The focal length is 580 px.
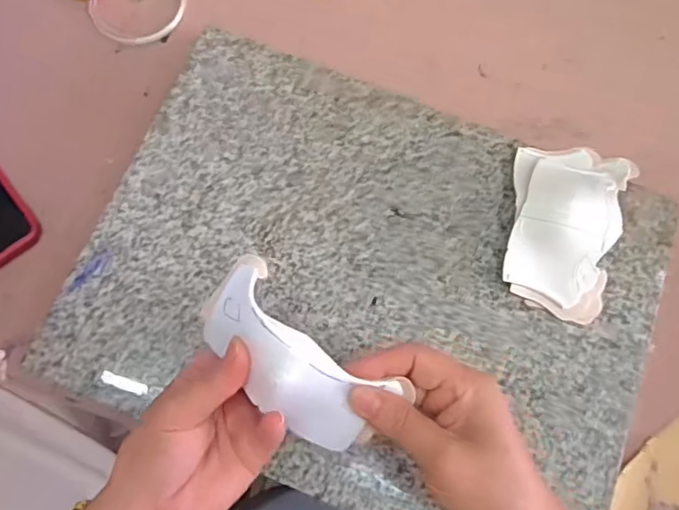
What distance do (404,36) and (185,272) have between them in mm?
284

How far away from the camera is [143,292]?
0.400 metres

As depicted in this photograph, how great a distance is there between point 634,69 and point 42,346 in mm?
518

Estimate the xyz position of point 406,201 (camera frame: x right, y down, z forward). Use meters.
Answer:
(0.050, -0.039, 0.432)

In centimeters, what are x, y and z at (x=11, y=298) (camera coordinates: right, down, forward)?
(-24.1, 3.2, 41.5)

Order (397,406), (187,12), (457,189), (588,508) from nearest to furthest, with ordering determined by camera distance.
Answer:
(397,406), (588,508), (457,189), (187,12)

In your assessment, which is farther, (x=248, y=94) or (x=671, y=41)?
(x=671, y=41)

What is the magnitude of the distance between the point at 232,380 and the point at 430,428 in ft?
0.344

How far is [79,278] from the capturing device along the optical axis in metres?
0.400

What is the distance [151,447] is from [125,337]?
108 mm

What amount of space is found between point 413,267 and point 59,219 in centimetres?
26.9

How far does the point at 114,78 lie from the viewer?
1.557 feet

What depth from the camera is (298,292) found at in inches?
16.19

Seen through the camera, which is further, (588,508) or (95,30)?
(95,30)

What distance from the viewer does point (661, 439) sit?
419 millimetres

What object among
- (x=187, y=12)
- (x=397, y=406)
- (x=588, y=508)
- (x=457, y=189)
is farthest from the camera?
(x=187, y=12)

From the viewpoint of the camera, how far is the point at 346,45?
0.512 m

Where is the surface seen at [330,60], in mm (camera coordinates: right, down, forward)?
(-9, -170, 509)

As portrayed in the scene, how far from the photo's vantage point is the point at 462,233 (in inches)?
17.04

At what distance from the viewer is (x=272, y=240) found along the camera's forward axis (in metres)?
0.419

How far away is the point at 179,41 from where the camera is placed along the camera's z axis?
19.48 inches

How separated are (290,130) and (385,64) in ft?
0.397
